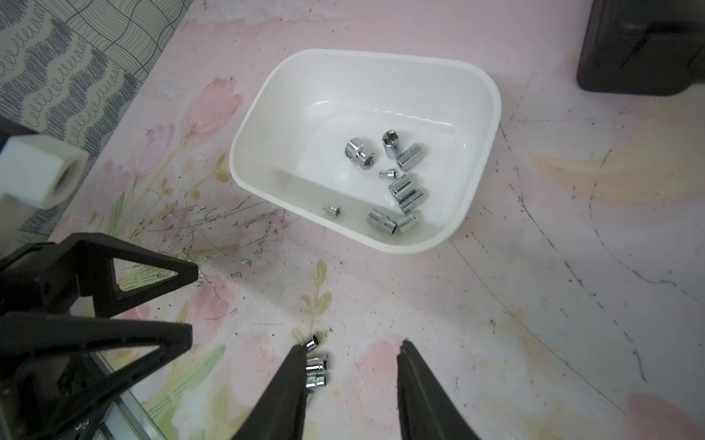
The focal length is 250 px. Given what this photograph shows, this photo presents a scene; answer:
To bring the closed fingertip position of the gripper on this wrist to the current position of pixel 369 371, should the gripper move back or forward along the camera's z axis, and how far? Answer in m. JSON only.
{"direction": "forward", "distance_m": 0.127}

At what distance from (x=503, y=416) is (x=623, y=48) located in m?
0.276

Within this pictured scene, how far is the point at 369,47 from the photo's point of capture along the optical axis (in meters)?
0.343

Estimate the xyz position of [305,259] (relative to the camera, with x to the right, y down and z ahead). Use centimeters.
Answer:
(-4.9, 4.5, 27.9)

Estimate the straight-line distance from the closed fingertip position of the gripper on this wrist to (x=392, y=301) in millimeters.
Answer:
148

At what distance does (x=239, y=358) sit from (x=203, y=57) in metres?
0.515

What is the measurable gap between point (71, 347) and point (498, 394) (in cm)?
27.3

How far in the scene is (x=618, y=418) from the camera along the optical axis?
165 millimetres

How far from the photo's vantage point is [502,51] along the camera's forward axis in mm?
272

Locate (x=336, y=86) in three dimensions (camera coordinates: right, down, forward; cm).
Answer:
(-1.5, -14.7, 30.0)

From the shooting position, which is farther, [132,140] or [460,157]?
[132,140]

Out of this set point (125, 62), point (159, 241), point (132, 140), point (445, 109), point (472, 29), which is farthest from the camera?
point (125, 62)

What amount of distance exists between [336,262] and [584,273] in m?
0.212

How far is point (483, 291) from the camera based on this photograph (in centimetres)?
21.3

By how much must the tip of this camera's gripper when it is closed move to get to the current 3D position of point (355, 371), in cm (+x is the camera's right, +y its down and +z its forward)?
(0.6, 8.2, 13.1)

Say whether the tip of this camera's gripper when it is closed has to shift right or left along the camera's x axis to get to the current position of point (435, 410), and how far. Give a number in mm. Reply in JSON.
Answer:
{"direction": "right", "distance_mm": 21}

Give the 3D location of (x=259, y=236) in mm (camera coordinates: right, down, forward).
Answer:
(-112, 23, 309)

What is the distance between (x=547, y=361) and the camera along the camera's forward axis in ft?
0.609

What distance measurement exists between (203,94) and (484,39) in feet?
1.467

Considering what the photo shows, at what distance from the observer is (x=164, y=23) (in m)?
0.553

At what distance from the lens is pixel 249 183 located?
0.267 meters

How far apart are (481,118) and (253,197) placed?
27.5 centimetres

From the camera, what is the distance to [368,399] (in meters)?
0.216

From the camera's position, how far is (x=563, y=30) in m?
0.256

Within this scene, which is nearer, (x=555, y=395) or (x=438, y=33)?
(x=555, y=395)

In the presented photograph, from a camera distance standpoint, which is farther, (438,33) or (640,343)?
(438,33)

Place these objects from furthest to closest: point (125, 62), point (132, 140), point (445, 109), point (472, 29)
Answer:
point (125, 62)
point (132, 140)
point (472, 29)
point (445, 109)
